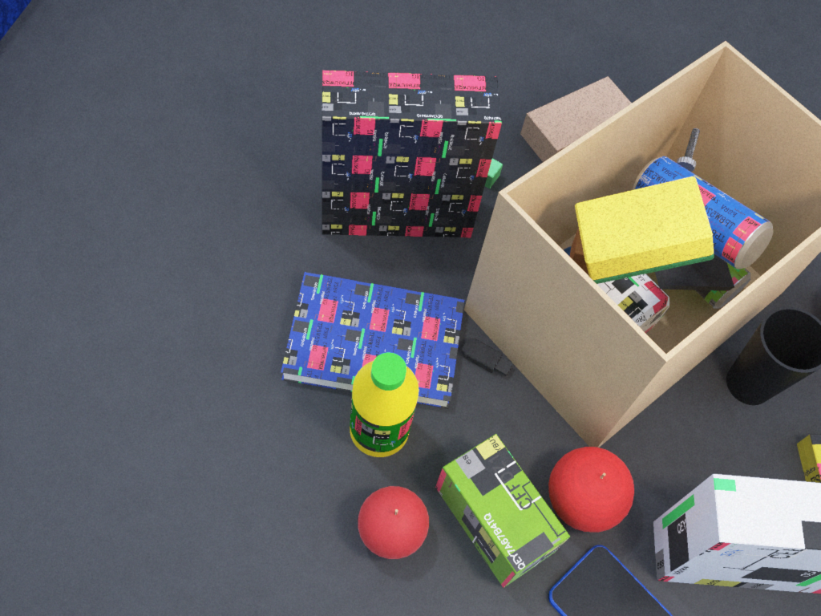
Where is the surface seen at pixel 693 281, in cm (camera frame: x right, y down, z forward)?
(28.7, -2.6, 93.7)

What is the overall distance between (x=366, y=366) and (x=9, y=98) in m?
0.57

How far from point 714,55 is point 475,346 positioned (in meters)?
0.37

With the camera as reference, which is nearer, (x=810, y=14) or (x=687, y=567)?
(x=687, y=567)

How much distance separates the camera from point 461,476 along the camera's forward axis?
32.79 inches

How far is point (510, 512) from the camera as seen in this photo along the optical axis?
2.694 feet

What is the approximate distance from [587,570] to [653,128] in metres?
0.44

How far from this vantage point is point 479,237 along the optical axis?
3.380ft

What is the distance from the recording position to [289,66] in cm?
112.0

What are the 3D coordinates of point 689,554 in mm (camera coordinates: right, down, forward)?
(240, 212, 793)

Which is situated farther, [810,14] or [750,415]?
[810,14]

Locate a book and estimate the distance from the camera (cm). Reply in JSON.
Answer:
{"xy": [369, 329], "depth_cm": 94.4}

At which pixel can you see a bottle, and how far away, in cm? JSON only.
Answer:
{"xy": [382, 405], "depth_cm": 80.3}

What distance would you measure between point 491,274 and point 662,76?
448mm

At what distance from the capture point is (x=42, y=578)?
0.82 m

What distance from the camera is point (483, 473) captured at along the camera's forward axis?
2.742 ft

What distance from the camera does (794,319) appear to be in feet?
2.96

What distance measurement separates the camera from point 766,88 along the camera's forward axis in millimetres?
884

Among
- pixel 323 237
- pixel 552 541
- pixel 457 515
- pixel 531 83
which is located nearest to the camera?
pixel 552 541
